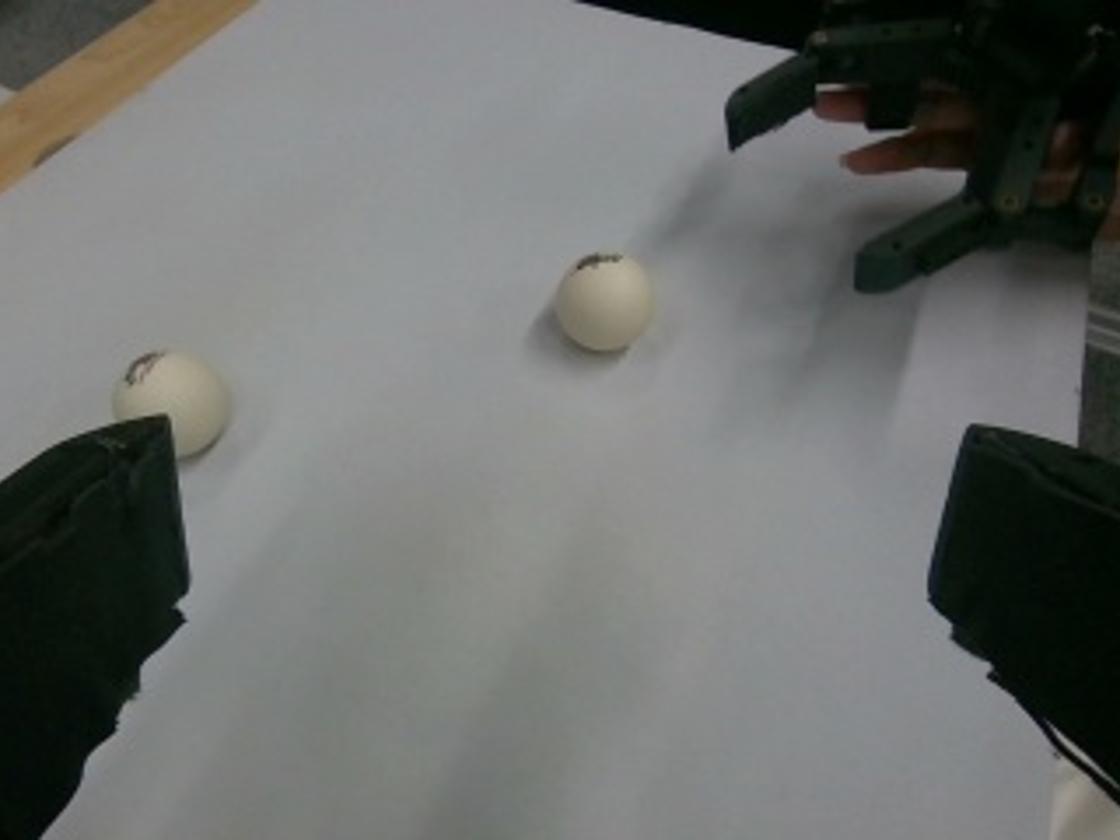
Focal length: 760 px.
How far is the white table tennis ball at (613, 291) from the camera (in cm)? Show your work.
Real size: about 3.9 cm
Endpoints: (570, 336), (639, 266)
Size in the image = sqrt((639 - 570)^2 + (336 - 266)^2) = 98 px
Distance from the camera = focal length * real size / size in the image = 760 * 3.9 / 98 = 30.2 cm
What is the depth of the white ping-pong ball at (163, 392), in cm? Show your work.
Real size: about 3.7 cm
Endpoints: (128, 371), (221, 428)
Size in the image = sqrt((221 - 128)^2 + (428 - 371)^2) = 109 px
Distance from the camera = focal length * real size / size in the image = 760 * 3.7 / 109 = 25.8 cm
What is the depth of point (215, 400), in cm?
28.1
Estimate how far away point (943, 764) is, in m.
0.232
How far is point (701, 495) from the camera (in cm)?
28.6
